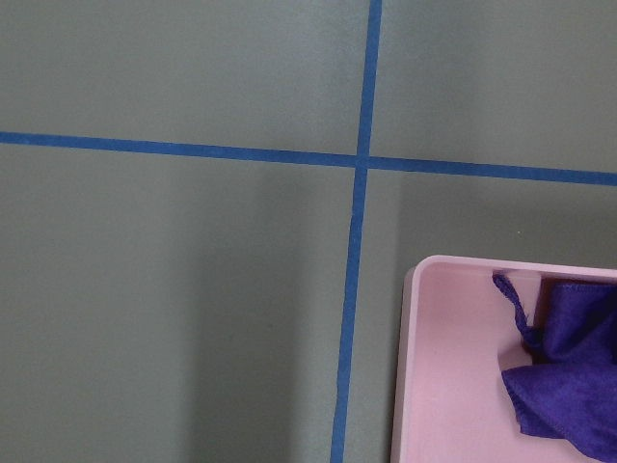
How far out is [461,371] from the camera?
1.124 ft

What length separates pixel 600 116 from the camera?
345 mm

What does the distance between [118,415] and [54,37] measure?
327 mm

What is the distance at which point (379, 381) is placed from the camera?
350 mm

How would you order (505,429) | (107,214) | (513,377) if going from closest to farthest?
1. (513,377)
2. (505,429)
3. (107,214)

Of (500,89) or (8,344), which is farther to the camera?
(8,344)

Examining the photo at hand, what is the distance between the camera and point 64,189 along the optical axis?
37.9 centimetres

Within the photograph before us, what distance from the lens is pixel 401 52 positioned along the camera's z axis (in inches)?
14.19

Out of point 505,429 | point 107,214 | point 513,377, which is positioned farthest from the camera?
point 107,214

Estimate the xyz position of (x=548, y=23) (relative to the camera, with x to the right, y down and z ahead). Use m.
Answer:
(0.189, -0.163, 0.351)

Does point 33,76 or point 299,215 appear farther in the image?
point 33,76

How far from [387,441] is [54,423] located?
0.900 feet

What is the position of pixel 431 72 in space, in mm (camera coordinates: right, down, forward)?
(98, -126, 358)

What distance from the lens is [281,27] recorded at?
37.0 cm

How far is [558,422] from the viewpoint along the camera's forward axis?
308 millimetres

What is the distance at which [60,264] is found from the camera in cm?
37.7

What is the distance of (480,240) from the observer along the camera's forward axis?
34.9 centimetres

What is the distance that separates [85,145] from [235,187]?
136mm

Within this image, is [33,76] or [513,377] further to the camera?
[33,76]

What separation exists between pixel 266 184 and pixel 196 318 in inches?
4.87

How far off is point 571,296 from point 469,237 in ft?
0.265

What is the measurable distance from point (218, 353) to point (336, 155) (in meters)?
0.187

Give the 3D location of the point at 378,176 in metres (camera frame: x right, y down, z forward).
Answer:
(0.055, -0.043, 0.358)
